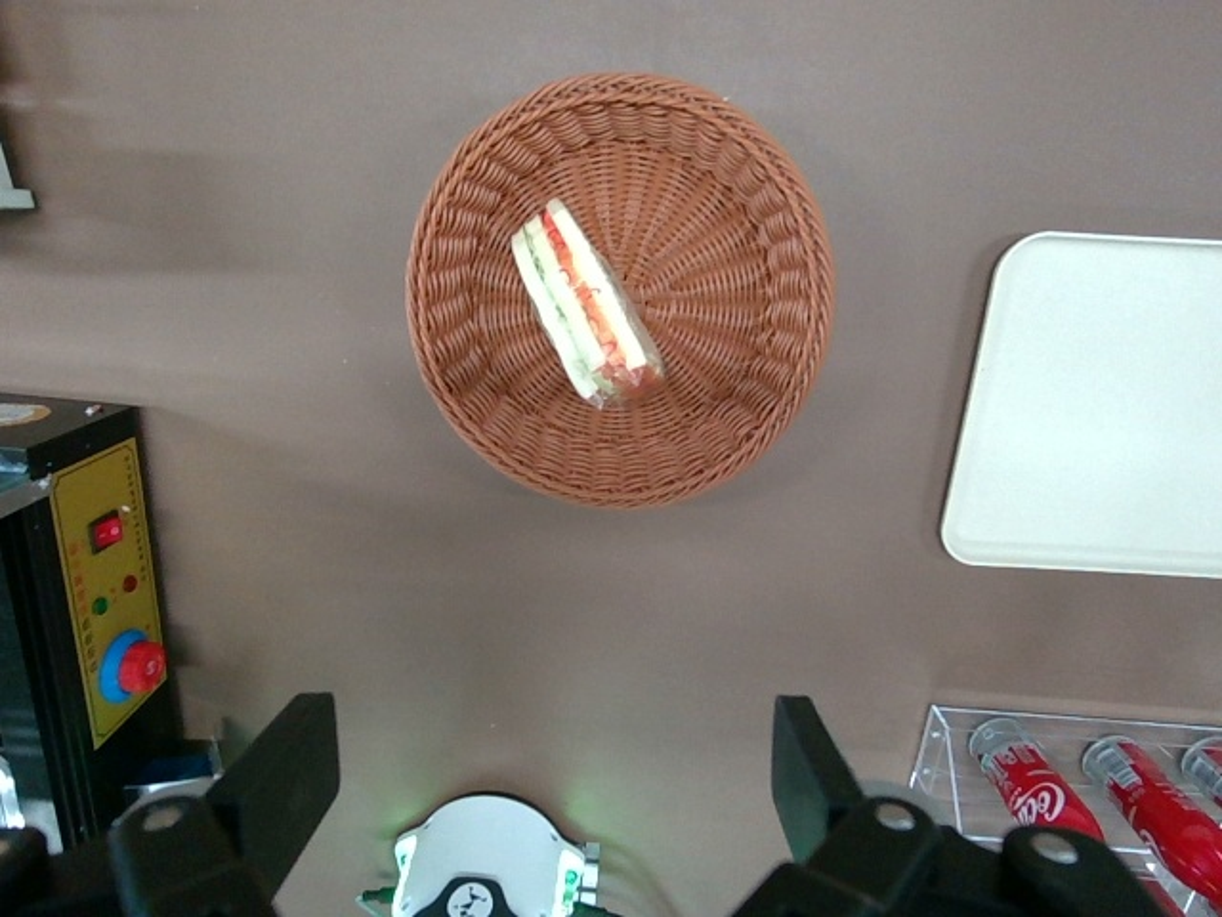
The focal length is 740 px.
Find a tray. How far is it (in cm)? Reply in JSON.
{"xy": [1108, 402], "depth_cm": 57.3}
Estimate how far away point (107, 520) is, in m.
0.563
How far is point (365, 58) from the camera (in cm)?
50.8
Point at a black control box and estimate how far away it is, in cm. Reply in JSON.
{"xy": [86, 612], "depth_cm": 54.6}
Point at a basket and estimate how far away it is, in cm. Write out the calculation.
Position in the image: (766, 383)
Endpoints: (619, 75), (619, 507)
Apparent size = 507 - 75 = 432 px
True size ≈ 29.0 cm
Depth = focal length × true size / apparent size = 740 × 29.0 / 432 = 49.7 cm
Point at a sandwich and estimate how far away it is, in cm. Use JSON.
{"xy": [583, 304], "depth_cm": 46.7}
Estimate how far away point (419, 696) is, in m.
0.683
